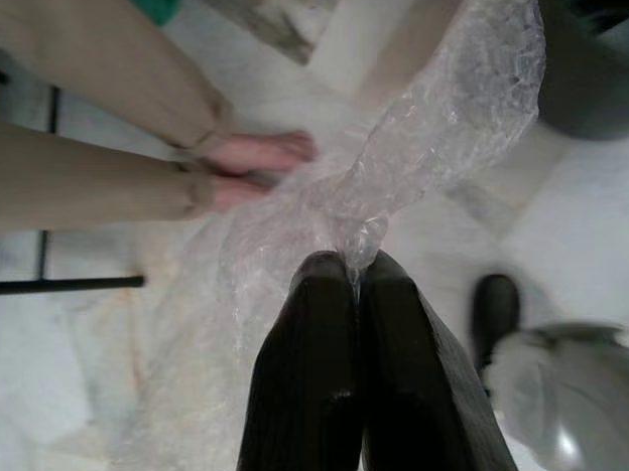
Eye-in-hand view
**Question:** Which lies at a shorter distance from the camera: the spot at pixel 56,378 or the spot at pixel 340,132? Reply in plain English.
**Answer:** That's the spot at pixel 340,132.

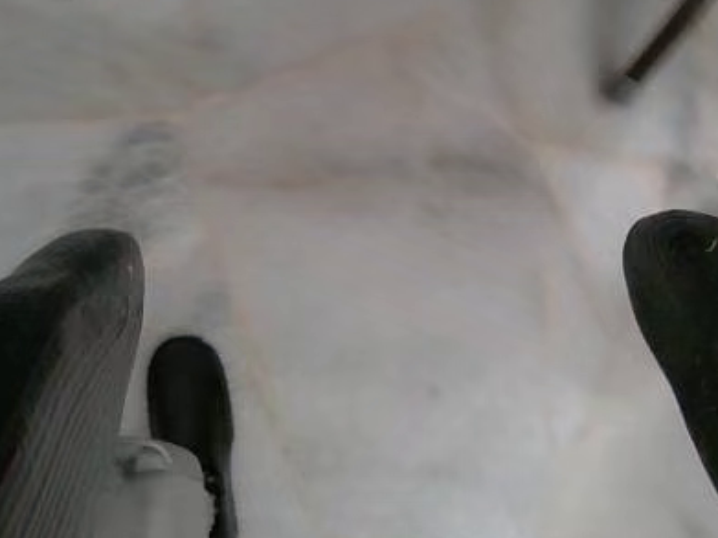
**Question:** Which lies at a shorter distance from the camera: the spot at pixel 700,360 or the spot at pixel 471,371? Reply in plain English.
**Answer:** That's the spot at pixel 700,360.

